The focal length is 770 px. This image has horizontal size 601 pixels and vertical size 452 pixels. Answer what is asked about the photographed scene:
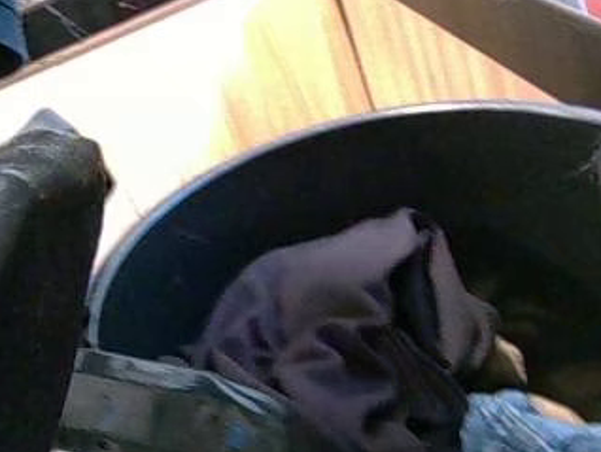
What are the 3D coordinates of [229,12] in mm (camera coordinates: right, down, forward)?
(-129, -383, 1335)

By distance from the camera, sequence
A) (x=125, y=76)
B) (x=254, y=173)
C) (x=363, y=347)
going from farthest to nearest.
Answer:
1. (x=125, y=76)
2. (x=254, y=173)
3. (x=363, y=347)

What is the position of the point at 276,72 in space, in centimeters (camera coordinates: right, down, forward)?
(-4.7, -28.5, 139.5)

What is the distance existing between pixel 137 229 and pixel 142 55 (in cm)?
101.6

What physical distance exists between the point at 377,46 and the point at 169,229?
103.2 centimetres

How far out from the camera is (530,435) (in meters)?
0.34

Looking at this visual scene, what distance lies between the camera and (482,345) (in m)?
0.40

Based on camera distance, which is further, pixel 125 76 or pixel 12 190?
pixel 125 76

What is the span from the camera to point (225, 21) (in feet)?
4.40

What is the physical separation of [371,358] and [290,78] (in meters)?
1.12

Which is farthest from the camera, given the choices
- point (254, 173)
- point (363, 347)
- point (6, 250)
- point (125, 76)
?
point (125, 76)

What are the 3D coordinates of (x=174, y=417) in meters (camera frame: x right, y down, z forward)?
(-0.037, 0.056, 0.223)

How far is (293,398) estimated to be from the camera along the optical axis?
0.31m

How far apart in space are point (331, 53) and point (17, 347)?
53.82 inches

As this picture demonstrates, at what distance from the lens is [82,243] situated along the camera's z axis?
8.4 centimetres

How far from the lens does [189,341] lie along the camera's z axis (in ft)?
1.36

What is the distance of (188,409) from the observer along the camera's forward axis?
0.23 m

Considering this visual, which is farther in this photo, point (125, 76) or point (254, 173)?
point (125, 76)

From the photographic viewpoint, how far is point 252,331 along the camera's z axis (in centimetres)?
37.0

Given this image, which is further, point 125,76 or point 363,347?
point 125,76

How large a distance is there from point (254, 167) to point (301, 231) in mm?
51

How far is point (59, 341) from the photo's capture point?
0.08 meters

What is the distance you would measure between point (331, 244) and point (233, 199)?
0.247 feet
